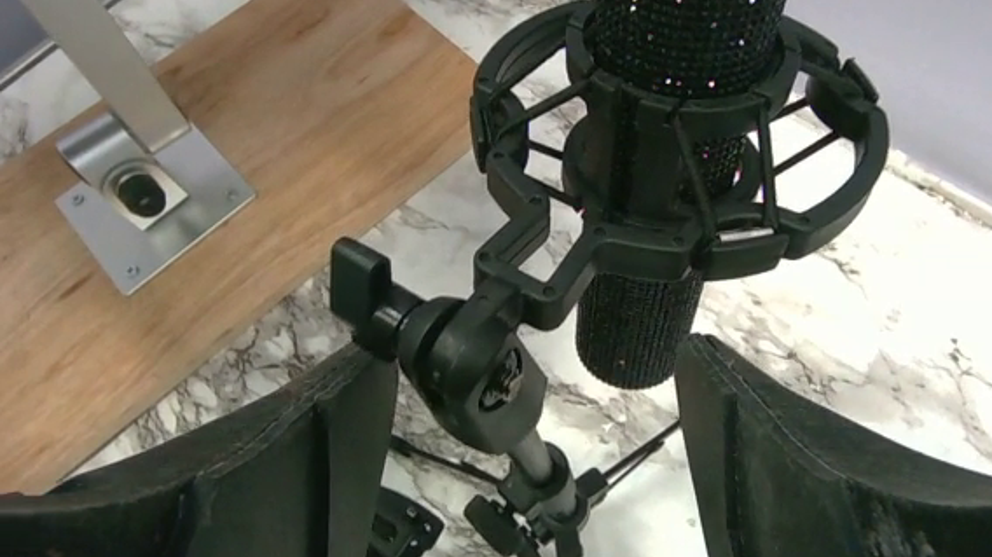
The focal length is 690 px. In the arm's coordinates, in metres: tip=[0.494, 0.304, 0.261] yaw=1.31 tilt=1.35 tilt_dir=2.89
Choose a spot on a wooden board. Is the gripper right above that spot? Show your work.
Wooden board: pixel (323, 88)
Where the gripper would land: (535, 352)
Gap right in the image ~ -0.169 m
Gap up in the image ~ 0.280 m
Image right, in the arm's axes = (cos(yaw), sin(yaw)) = (cos(1.31), sin(1.31)) = (0.258, 0.966)
Image up, in the arm's axes = (-sin(yaw), cos(yaw)) = (-0.966, 0.258)
Move = gap right * image right + gap up * image up = -0.169 * (0.258, 0.966) + 0.280 * (-0.966, 0.258) = (-0.314, -0.091) m
Goal = tip + move = (0.494, 0.304) + (-0.314, -0.091) = (0.180, 0.213) m
Length of the move = sqrt((-0.314)**2 + (-0.091)**2) = 0.327 m
Lined up (within 0.02 m)? 0.327 >= 0.02, so no
